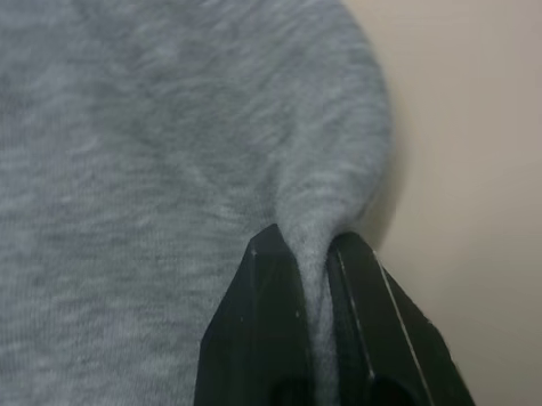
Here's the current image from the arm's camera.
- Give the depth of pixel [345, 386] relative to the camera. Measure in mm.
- 65 mm, roughly.
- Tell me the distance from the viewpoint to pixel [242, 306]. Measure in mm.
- I'd estimate 66 mm.
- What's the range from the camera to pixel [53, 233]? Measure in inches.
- I'd say 3.3 in.
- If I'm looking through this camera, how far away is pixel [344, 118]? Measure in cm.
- Roughly 8.8 cm from the viewpoint.
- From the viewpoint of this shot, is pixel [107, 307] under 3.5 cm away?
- nope
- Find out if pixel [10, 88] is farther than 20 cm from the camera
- nope
